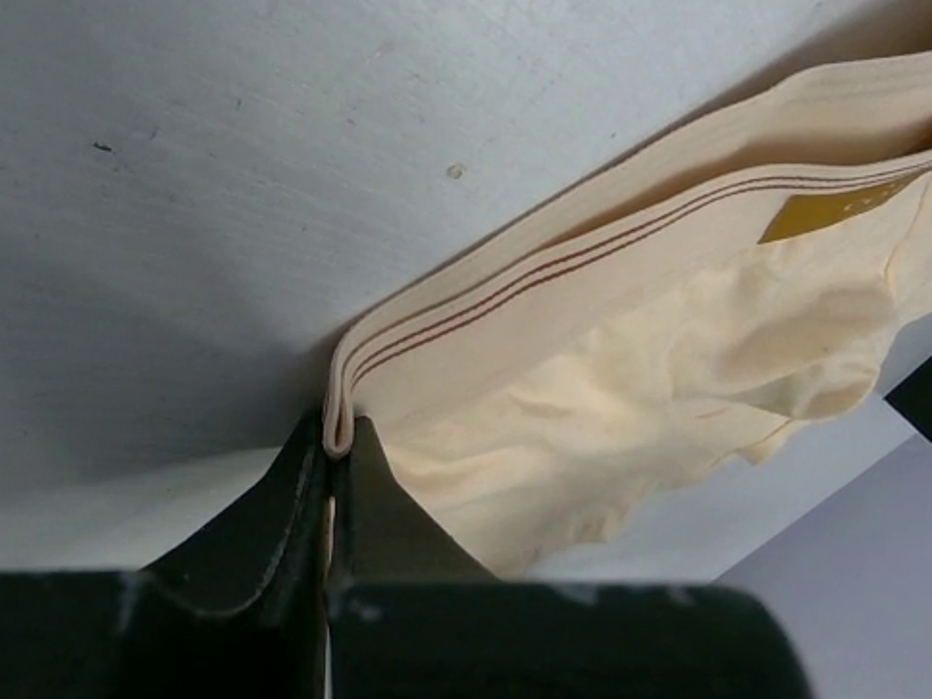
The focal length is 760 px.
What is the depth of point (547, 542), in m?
0.302
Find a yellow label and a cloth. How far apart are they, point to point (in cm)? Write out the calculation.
Yellow label: at (805, 212), depth: about 15.9 cm
Cloth: at (707, 299), depth: about 18.7 cm
Offset across the image: about 1.9 cm
Depth offset = 18.7 - 15.9 = 2.8 cm
Total distance = sqrt(offset across the image^2 + depth offset^2) = sqrt(1.9^2 + 2.8^2) = 3.4 cm
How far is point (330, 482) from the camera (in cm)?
11.4
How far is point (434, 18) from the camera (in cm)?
9.0
